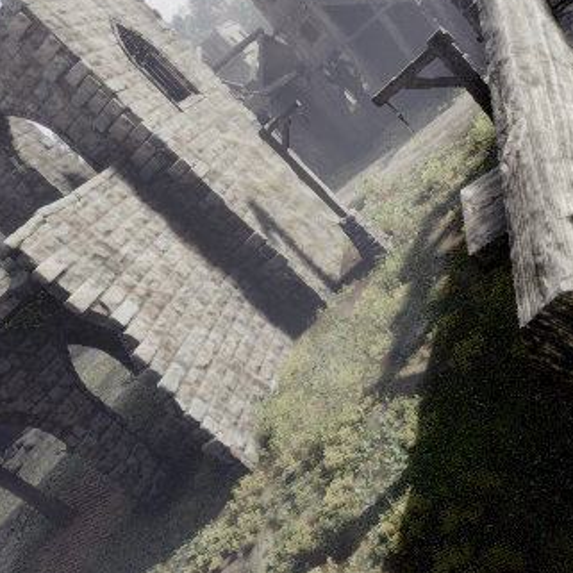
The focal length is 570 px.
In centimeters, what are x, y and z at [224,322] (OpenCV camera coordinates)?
(-152, 84, 1514)

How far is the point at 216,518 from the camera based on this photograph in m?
13.1

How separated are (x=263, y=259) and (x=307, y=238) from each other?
2.28 meters

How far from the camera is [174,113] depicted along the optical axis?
54.2 ft

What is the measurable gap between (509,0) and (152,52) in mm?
17325

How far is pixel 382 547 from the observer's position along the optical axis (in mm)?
8828

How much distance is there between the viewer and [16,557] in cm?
1970

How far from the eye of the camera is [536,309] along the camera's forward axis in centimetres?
135

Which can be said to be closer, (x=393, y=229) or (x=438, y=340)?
(x=438, y=340)

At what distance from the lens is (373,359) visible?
13411 mm

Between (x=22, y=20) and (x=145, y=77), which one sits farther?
(x=145, y=77)

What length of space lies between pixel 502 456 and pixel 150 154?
1164 cm

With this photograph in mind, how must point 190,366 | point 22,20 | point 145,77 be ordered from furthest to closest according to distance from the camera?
point 145,77
point 22,20
point 190,366

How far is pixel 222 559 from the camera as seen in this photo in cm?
1199

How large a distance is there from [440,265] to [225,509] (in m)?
7.52

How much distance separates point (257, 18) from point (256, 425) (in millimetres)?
64981

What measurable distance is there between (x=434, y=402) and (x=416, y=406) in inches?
17.0

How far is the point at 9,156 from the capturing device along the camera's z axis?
1663 cm

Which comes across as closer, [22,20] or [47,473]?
[22,20]

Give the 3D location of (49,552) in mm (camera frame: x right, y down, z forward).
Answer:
(-6587, 7422, 18038)

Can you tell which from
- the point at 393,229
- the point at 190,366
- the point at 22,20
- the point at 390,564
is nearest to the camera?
the point at 390,564

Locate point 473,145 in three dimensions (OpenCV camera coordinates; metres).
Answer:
(6.51, -4.91, 18.75)

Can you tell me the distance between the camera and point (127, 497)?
668 inches
